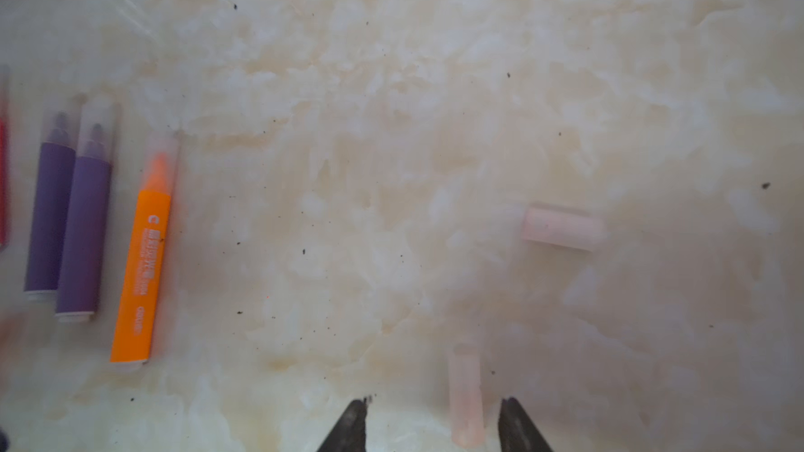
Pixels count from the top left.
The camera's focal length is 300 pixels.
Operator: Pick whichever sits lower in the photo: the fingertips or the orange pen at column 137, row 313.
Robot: The fingertips
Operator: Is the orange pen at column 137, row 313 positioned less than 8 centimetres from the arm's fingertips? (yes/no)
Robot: No
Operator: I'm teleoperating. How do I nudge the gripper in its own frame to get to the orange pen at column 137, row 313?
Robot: Left by 16.5 centimetres / down by 2.2 centimetres / forward by 7.7 centimetres
